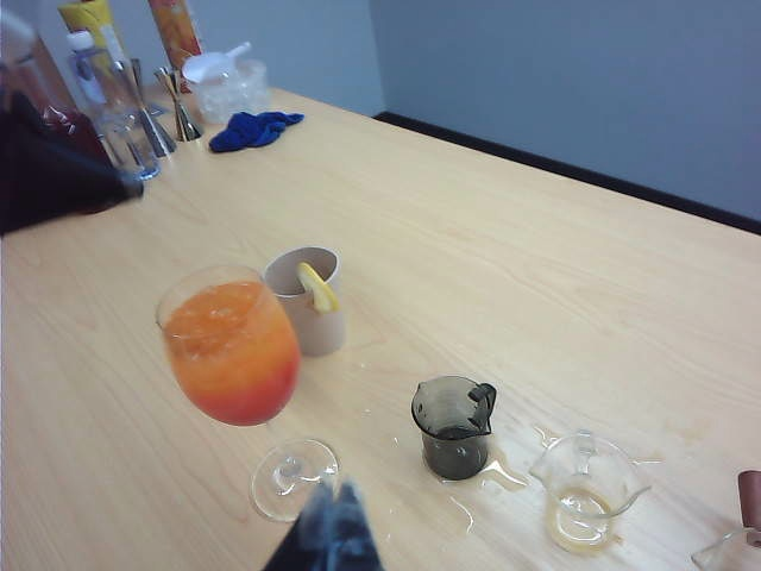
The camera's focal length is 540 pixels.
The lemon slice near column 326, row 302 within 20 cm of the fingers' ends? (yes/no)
No.

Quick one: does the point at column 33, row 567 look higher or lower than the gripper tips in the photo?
Lower.

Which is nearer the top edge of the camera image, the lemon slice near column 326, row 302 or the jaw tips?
The lemon slice near column 326, row 302.

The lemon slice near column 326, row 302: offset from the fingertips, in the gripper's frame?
Left by 5.3 cm, down by 18.6 cm, forward by 34.1 cm.

